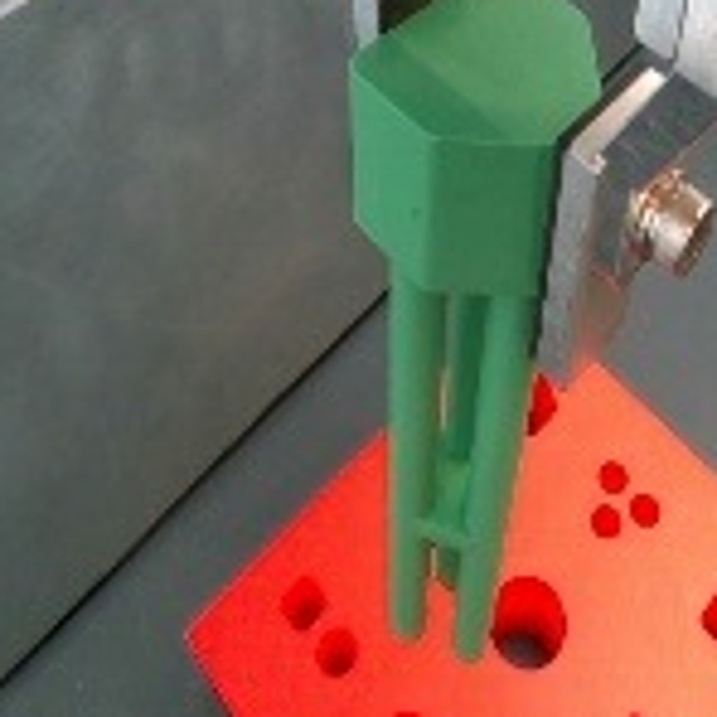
Subtracting the depth of the spot at pixel (578, 16) from that of the spot at pixel (162, 666) gives 26.1 centimeters.
The depth at the spot at pixel (603, 680) is 31.9 centimeters.
Seen from the camera, the spot at pixel (167, 651) lies at a depth of 40.5 centimeters.
The distance from the camera to the spot at pixel (2, 201) is 40.6 centimeters.
The depth of the spot at pixel (525, 501) is 36.6 centimeters.
The distance from the spot at pixel (176, 375) to the spot at pixel (167, 651) is 11.5 centimeters.
Looking through the camera, the spot at pixel (176, 375) is about 44.3 centimeters away.
